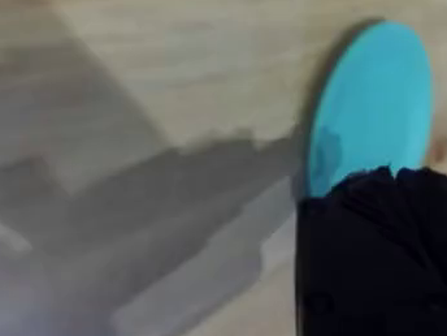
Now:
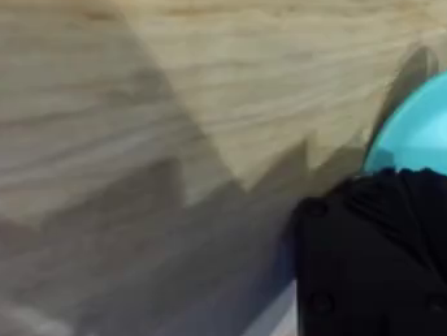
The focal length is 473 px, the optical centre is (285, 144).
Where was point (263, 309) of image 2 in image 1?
[210, 252]
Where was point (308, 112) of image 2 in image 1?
[219, 75]
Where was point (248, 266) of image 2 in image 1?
[179, 212]
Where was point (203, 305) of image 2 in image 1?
[130, 241]
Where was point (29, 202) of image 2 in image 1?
out of view
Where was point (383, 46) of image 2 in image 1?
[312, 10]
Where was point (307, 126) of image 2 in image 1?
[221, 88]
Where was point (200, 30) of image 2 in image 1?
[61, 11]
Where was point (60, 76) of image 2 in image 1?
out of view
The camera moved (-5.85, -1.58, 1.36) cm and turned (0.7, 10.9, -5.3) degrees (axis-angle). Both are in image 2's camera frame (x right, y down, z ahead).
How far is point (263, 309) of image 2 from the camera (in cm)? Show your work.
Match in image 1: (210, 252)
Lens distortion: small
With the camera's turn undone = (210, 252) rotated by (-0.7, -10.9, 5.3) degrees = (103, 252)
Disparity in x = 103 − 263 = -160 px
Pixels from centre = 103 − 285 = -182 px
Depth = (focal length × move right − pixels from centre × move ahead) ÷ disparity = (473 × (-5.85) − (-182) × 1.36) ÷ (-160) = (-2767.05 − (-247.52)) ÷ (-160) = -2519.53 ÷ (-160) = 15.7 cm
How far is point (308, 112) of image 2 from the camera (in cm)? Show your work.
Match in image 1: (219, 75)
Lens distortion: small
With the camera's turn undone = (219, 75) rotated by (-0.7, -10.9, 5.3) degrees = (131, 68)
Disparity in x = 131 − 308 = -177 px
Pixels from centre = 131 − 285 = -154 px
Depth = (focal length × move right − pixels from centre × move ahead) ÷ disparity = (473 × (-5.85) − (-154) × 1.36) ÷ (-177) = (-2767.05 − (-209.44)) ÷ (-177) = -2557.61 ÷ (-177) = 14.4 cm
